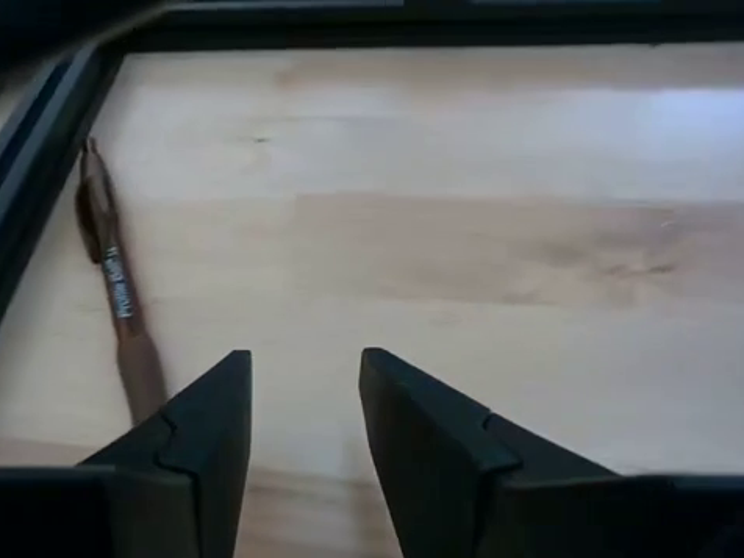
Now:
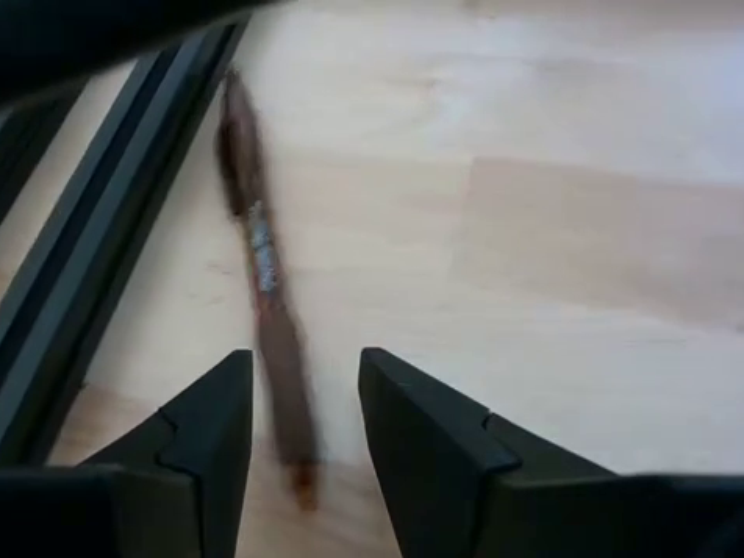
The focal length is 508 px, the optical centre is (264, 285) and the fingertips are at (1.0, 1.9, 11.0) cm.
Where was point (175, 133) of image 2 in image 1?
[35, 196]
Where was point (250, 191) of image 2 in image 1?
[108, 237]
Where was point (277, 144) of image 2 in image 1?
[129, 198]
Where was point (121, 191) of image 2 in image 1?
out of view
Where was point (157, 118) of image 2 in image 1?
[18, 178]
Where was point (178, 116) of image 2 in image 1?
[41, 181]
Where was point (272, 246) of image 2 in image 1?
[129, 281]
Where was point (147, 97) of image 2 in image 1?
[10, 161]
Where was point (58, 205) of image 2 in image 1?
out of view
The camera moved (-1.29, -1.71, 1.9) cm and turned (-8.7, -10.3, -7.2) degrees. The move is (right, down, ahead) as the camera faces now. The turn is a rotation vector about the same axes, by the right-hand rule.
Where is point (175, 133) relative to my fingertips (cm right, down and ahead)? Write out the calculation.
Match in image 1: (35, 196)
Lens distortion: small
Corrected for the turn = (35, 196) rotated by (8.7, 10.3, 7.2) degrees = (148, 99)
Disparity in y = 99 − 133 = -34 px
Pixels from centre = 99 − 285 = -186 px
Depth = (focal length × move down − pixels from centre × move ahead) / disparity = (508 × (-1.71) − (-186) × 1.9) / (-34) = (-868.68 − (-353.4)) / (-34) = -515.28 / (-34) = 15.2 cm
Right of the camera = (x − centre x) × depth / focal length = (175 − 264) × 15.2 / 508 = -2.7 cm
Down from the camera = (y − centre y) × depth / focal length = (133 − 285) × 15.2 / 508 = -4.5 cm
Offset = (right, down, depth) − fingertips = (-2.7, -4.5, 15.2) − (1.0, 1.9, 11.0) = (-3.7, -6.4, 4.2) cm
Would closing now pinch that exact spot? no
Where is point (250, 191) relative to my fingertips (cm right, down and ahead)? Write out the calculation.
Match in image 1: (108, 237)
Lens distortion: small
Corrected for the turn = (108, 237) rotated by (8.7, 10.3, 7.2) degrees = (213, 147)
Disparity in y = 147 − 191 = -44 px
Pixels from centre = 147 − 285 = -138 px
Depth = (focal length × move down − pixels from centre × move ahead) / disparity = (508 × (-1.71) − (-138) × 1.9) / (-44) = (-868.68 − (-262.2)) / (-44) = -606.48 / (-44) = 13.8 cm
Right of the camera = (x − centre x) × depth / focal length = (250 − 264) × 13.8 / 508 = -0.4 cm
Down from the camera = (y − centre y) × depth / focal length = (191 − 285) × 13.8 / 508 = -2.6 cm
Offset = (right, down, depth) − fingertips = (-0.4, -2.6, 13.8) − (1.0, 1.9, 11.0) = (-1.4, -4.5, 2.8) cm
Would closing now pinch that exact spot? no
